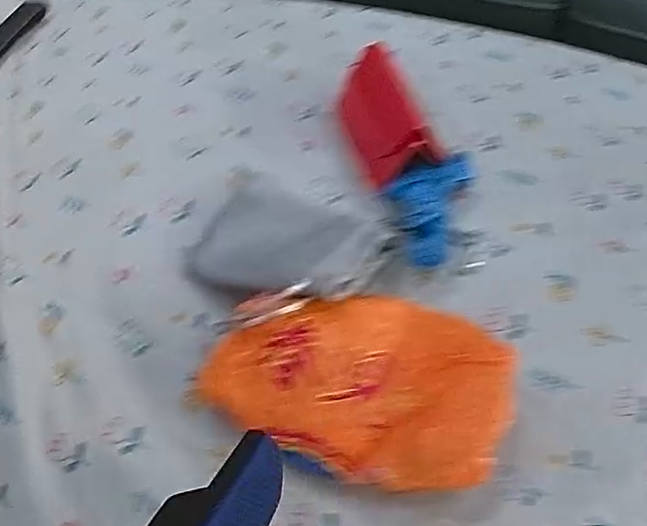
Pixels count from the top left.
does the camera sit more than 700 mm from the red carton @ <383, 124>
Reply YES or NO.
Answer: NO
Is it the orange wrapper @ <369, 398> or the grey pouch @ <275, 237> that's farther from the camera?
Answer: grey pouch
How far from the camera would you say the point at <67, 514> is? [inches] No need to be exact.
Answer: 9
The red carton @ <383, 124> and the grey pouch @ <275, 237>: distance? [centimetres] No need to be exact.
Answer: 9
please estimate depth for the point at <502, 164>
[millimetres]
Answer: 345
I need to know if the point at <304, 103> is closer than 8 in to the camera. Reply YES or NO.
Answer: NO
